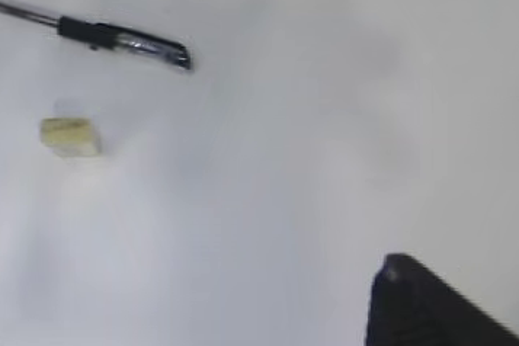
- Does a 0.06m opening suffice to grasp the eraser across its width?
- yes
